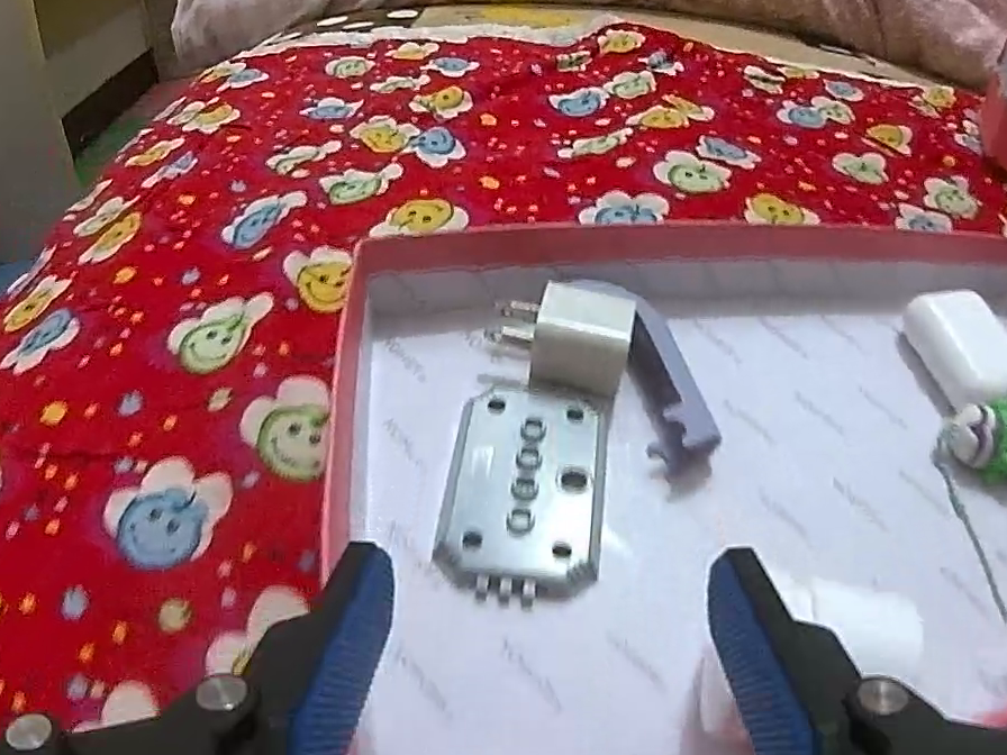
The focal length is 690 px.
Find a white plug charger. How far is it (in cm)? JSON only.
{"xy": [581, 340], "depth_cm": 20.1}
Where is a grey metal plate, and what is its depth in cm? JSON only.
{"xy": [525, 492], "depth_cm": 18.6}
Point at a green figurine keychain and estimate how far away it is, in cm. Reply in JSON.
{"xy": [1003, 442], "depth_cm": 19.4}
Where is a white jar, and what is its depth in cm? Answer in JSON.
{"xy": [862, 621], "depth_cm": 13.2}
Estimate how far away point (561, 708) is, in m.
0.155
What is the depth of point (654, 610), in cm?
17.3
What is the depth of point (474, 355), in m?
0.225
